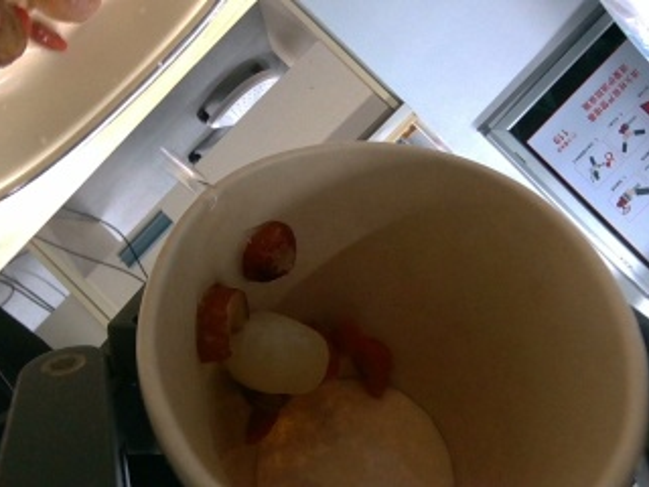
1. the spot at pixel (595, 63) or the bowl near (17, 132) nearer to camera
It looks like the bowl near (17, 132) is nearer.
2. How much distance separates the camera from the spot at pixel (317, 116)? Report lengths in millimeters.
Estimated at 1437 mm.
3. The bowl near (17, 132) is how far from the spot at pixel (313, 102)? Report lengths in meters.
Best guess: 1.379 m.
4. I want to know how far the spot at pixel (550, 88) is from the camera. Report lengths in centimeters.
139.9 cm.
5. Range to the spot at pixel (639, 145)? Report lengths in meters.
It's 1.392 m away.
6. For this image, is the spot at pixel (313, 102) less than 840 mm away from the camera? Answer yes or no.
no
